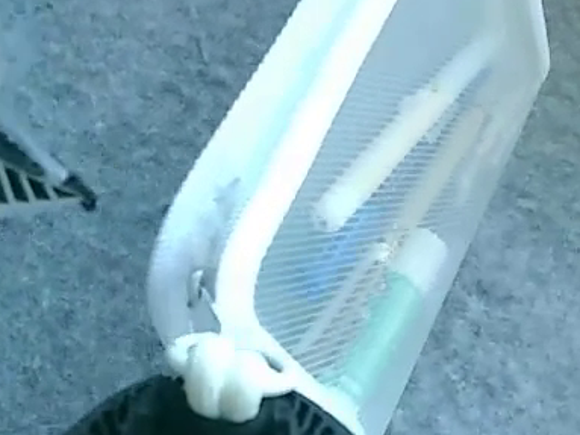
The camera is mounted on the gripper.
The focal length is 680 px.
How far does the camera sit from the spot at pixel [117, 62] (cm)? 27.9cm.
How far does the camera sit from the spot at pixel [127, 15] (cm)? 29.1cm.
How far does the camera sit from the spot at pixel [132, 432] (cm)? 10.6cm.
